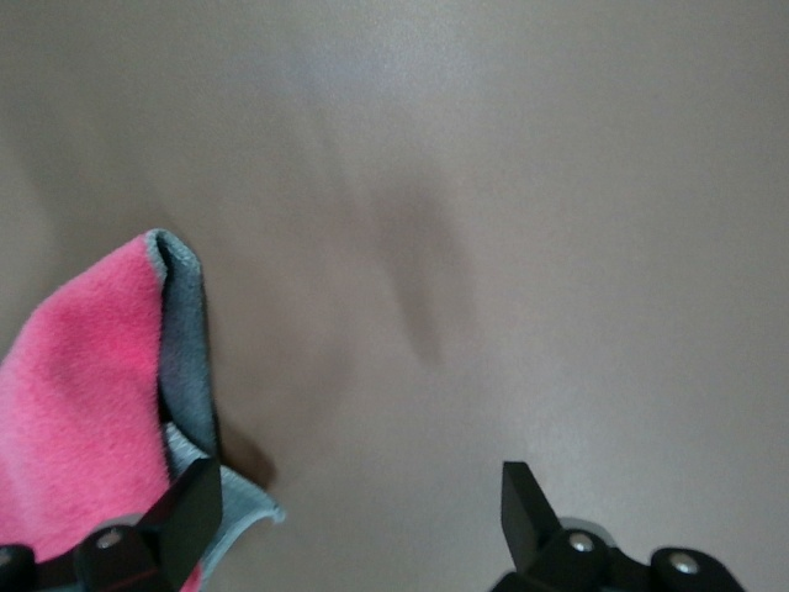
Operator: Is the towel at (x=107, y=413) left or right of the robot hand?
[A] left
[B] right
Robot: A
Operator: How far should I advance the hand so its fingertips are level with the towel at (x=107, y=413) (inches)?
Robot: 0.4 inches
